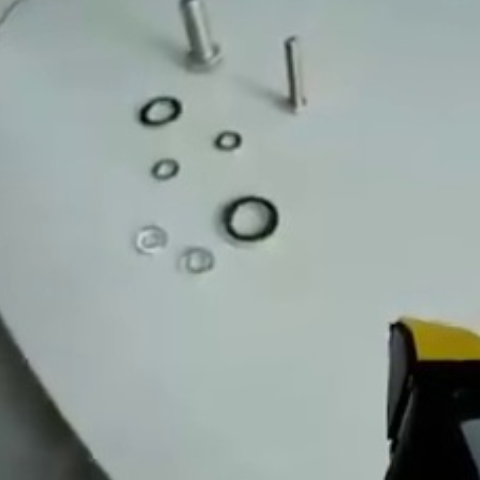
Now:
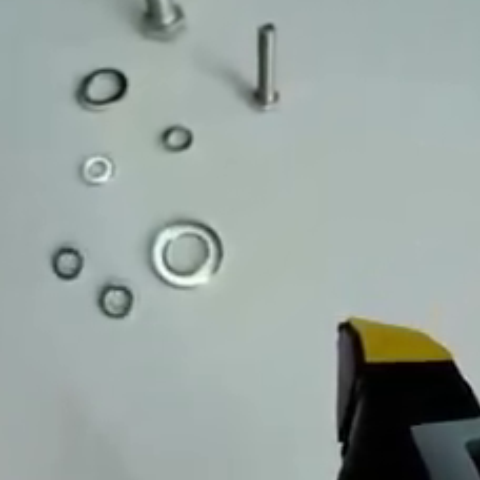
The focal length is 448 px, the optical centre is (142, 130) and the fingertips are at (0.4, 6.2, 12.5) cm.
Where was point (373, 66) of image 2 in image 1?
[382, 70]
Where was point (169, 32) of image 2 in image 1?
[210, 65]
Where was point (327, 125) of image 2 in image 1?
[349, 117]
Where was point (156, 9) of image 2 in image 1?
[198, 47]
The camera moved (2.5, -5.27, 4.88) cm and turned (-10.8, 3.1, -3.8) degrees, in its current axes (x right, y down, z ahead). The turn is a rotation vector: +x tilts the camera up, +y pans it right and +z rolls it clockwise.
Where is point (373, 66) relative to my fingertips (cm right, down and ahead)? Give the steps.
In image 1: (382, 70)
Lens distortion: significant, but it mostly cancels in the depth
With the camera's turn undone = (382, 70) rotated by (10.8, -3.1, 3.8) degrees = (367, 0)
Disparity in y = 0 - 66 = -66 px
Pixels from centre = 0 - 130 = -130 px
Depth = (focal length × move down - pixels from centre × move ahead) / disparity = (448 × (-5.27) - (-130) × 4.88) / (-66) = (-2360.96 - (-634.4)) / (-66) = -1726.56 / (-66) = 26.2 cm
Right of the camera ≈ 15.1 cm
Down from the camera ≈ -4.2 cm
Offset = (right, down, depth) - fingertips = (15.1, -4.2, 26.2) - (0.4, 6.2, 12.5) = (14.7, -10.4, 13.7) cm
Would closing now pinch that exact spot? no
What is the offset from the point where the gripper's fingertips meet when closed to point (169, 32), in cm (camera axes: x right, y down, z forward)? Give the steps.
In image 1: (210, 65)
Lens distortion: small
With the camera's turn undone = (210, 65) rotated by (10.8, -3.1, 3.8) degrees = (195, -20)
Disparity in y = -20 - 32 = -52 px
Pixels from centre = -20 - 130 = -150 px
Depth = (focal length × move down - pixels from centre × move ahead) / disparity = (448 × (-5.27) - (-150) × 4.88) / (-52) = (-2360.96 - (-732)) / (-52) = -1628.96 / (-52) = 31.3 cm
Right of the camera ≈ 1.9 cm
Down from the camera ≈ -7.0 cm
Offset = (right, down, depth) - fingertips = (1.9, -7.0, 31.3) - (0.4, 6.2, 12.5) = (1.5, -13.2, 18.8) cm
Would closing now pinch that exact spot? no
